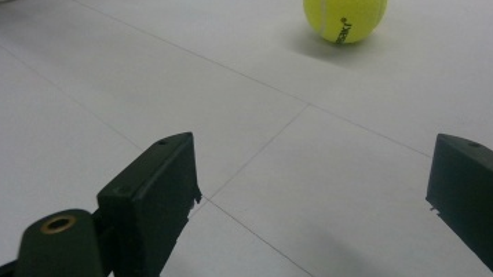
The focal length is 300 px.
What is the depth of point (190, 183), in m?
0.095
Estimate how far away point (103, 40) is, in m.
0.274
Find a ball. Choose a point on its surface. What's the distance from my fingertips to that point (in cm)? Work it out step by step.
Where the fingertips would meet: at (308, 152), depth ≈ 11.2 cm
Ball: at (346, 4), depth ≈ 21.4 cm
Forward = object depth − fingertip depth = 21.4 − 11.2 = 10.2 cm
Right of the fingertips ≈ 3.5 cm
Down from the fingertips ≈ -10.0 cm
Straight-line distance = √(forward² + right² + down²) = √(10.2² + 3.5² + (-10.0)²) = 14.7 cm
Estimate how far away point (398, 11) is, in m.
0.298
